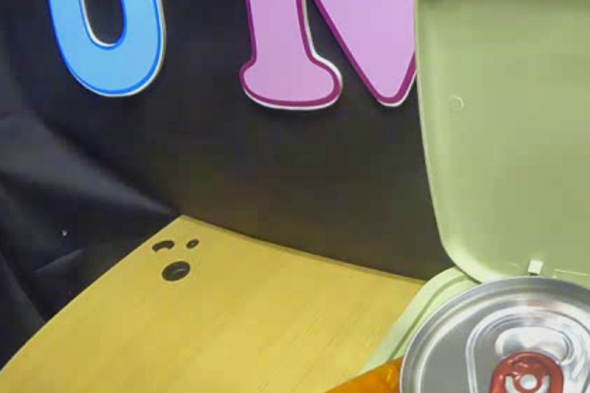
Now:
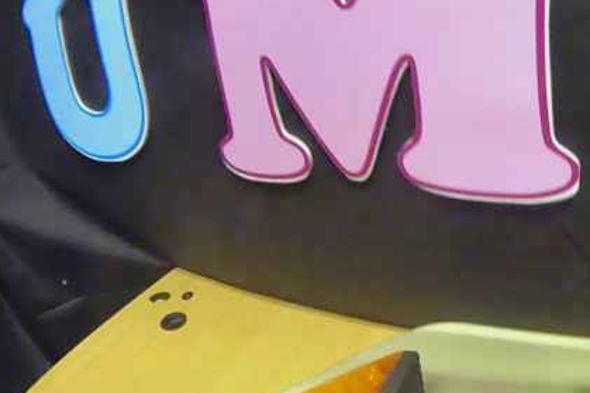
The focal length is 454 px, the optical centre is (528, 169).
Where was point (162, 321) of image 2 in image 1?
[164, 272]
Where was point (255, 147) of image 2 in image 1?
[280, 71]
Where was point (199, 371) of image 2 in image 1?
[200, 324]
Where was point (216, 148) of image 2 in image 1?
[236, 74]
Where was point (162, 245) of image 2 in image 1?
[169, 191]
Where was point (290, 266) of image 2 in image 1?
[305, 209]
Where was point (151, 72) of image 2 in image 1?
[171, 0]
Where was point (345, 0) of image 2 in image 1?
out of view
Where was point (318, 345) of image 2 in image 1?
[329, 297]
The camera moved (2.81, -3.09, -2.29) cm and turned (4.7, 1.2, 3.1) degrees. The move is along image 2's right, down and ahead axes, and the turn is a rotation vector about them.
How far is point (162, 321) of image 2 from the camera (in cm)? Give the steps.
Same point in image 1: (164, 272)
Lens distortion: too large to triangulate
Depth ≈ 56.6 cm
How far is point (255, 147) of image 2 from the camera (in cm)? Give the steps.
Same point in image 1: (280, 71)
Lens distortion: too large to triangulate
Depth ≈ 38.0 cm
